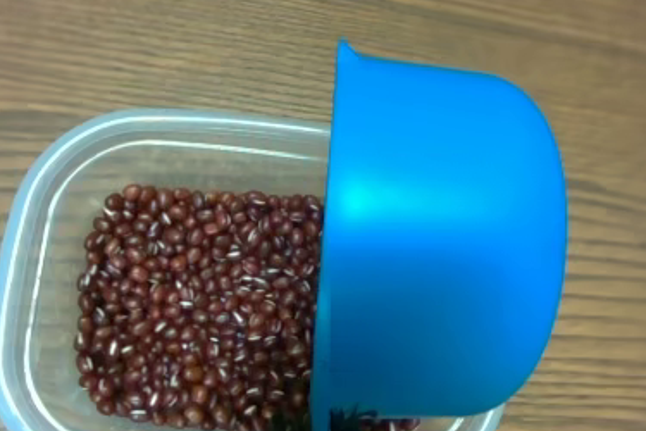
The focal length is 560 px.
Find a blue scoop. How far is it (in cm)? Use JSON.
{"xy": [447, 209], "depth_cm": 9.6}
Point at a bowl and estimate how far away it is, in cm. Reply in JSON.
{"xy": [161, 147], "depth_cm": 18.4}
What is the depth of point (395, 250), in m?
0.095
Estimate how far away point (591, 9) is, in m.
0.312
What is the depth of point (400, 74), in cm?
11.0
